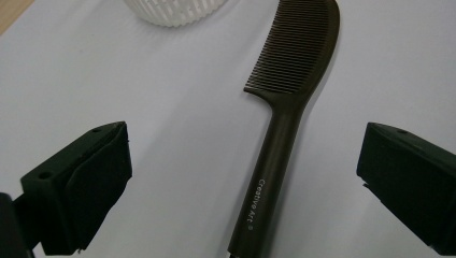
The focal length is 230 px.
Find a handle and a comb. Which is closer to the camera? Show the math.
Handle: at (264, 190), depth ≈ 13.3 cm
Comb: at (299, 45), depth ≈ 17.1 cm
Comparison: 13.3 < 17.1
Answer: handle
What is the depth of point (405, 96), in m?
0.151
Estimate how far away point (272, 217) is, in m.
0.134
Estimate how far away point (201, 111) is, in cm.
17.4
